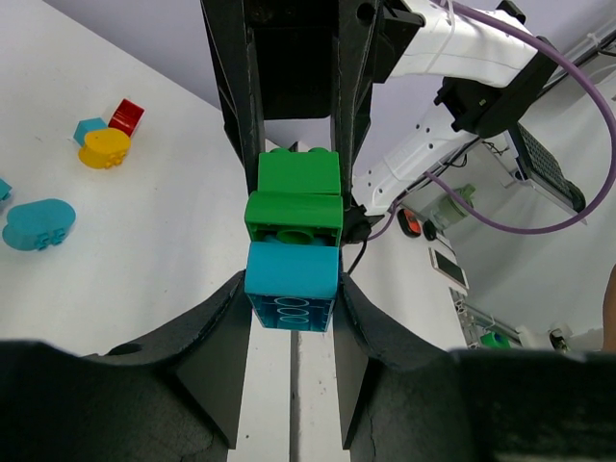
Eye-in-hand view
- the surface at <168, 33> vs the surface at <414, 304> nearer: the surface at <168, 33>
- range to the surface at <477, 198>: 46in
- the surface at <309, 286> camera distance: 5in
